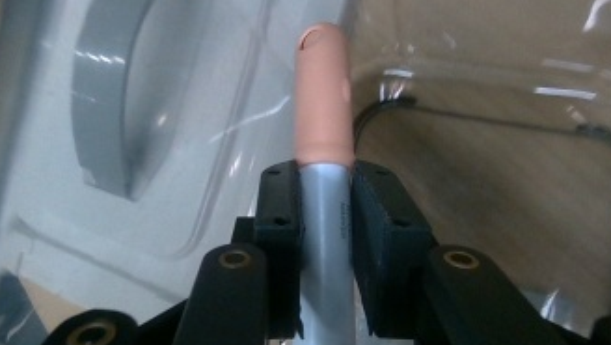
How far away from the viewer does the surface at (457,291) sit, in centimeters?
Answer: 6.4 centimeters
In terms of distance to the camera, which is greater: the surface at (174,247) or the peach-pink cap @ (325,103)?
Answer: the surface at (174,247)
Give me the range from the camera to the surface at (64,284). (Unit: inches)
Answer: 7.7 inches
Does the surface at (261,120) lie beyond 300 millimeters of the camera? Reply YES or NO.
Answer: NO
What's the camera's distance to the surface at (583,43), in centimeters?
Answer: 15.4 centimeters
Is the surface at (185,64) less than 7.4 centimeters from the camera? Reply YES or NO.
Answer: NO
